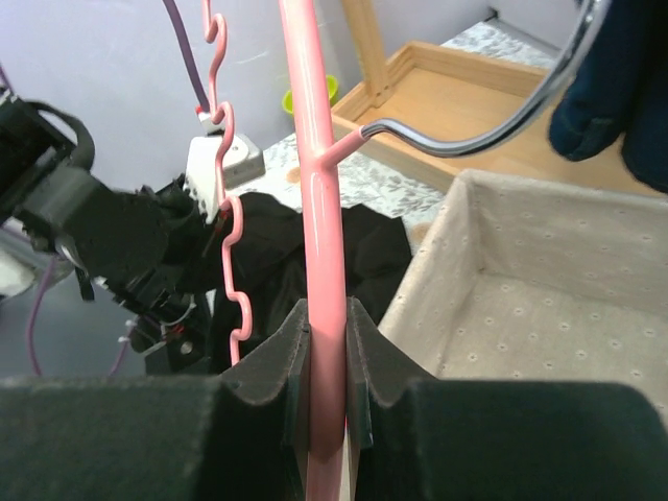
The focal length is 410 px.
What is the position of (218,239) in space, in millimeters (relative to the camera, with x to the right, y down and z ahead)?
(-104, -14, 367)

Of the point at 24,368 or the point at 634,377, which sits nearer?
the point at 634,377

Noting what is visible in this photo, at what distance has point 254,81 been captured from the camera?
0.77 meters

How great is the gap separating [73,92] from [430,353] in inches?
27.29

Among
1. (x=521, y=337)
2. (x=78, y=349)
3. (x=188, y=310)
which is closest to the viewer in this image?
(x=521, y=337)

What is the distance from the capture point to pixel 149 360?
0.63 meters

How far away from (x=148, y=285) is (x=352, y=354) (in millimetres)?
516

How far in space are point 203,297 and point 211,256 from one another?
301 millimetres

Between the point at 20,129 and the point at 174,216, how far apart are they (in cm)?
12.0

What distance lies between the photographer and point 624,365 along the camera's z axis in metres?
0.40

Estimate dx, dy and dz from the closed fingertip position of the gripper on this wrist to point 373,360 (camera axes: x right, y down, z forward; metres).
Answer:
(0.010, 0.004, -0.061)

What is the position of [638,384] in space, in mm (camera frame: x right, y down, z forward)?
(294, 125, 392)

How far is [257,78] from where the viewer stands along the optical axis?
0.77 meters

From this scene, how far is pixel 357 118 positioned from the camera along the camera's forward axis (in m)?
0.76

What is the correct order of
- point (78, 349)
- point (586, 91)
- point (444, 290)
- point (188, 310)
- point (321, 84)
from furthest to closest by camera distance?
1. point (78, 349)
2. point (188, 310)
3. point (444, 290)
4. point (586, 91)
5. point (321, 84)

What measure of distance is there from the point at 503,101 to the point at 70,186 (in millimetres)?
643

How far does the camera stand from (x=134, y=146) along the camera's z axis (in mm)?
772

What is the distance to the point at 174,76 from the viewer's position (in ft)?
2.34

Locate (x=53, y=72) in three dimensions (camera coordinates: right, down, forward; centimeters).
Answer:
(-44.3, -28.8, 64.0)

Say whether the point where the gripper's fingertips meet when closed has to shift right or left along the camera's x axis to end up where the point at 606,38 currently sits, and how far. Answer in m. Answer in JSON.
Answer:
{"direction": "right", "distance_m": 0.160}

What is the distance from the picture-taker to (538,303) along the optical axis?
46.6 centimetres

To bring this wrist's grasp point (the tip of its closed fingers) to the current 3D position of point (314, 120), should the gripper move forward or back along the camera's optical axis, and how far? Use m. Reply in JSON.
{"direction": "back", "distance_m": 0.027}

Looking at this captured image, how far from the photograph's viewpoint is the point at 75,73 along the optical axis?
65.3cm

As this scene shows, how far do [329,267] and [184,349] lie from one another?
0.56 metres

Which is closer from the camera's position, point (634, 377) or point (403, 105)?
point (634, 377)

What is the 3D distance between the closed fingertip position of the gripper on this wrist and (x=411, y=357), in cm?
24.8

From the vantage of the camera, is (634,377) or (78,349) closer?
(634,377)
